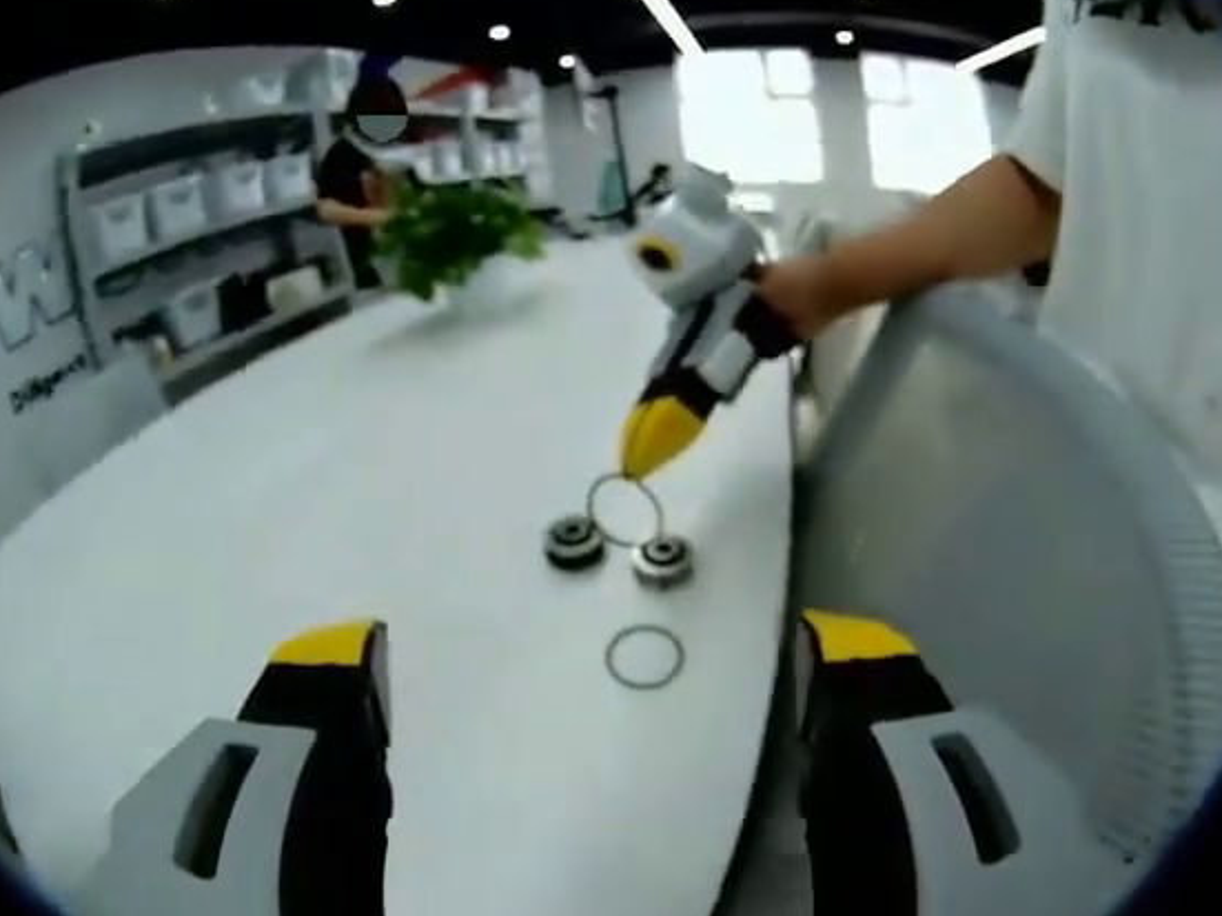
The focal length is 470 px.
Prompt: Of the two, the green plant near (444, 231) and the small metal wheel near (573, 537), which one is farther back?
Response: green plant

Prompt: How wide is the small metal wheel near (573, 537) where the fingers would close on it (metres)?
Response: 0.041

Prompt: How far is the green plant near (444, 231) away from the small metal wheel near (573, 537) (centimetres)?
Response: 69.3

